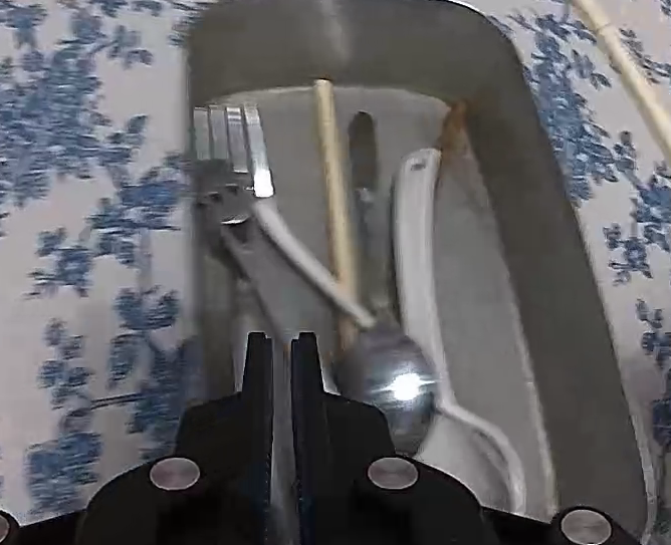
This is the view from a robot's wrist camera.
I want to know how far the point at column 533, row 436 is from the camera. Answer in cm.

Somewhere near 21.5 centimeters.

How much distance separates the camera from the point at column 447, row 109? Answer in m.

Its depth is about 0.262 meters.

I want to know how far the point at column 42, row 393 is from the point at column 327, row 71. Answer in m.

0.168 meters

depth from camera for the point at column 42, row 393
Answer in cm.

The camera is 18.9 centimeters from the point at column 42, row 393.

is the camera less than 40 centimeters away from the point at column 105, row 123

Yes.

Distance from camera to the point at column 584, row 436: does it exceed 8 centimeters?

Yes.

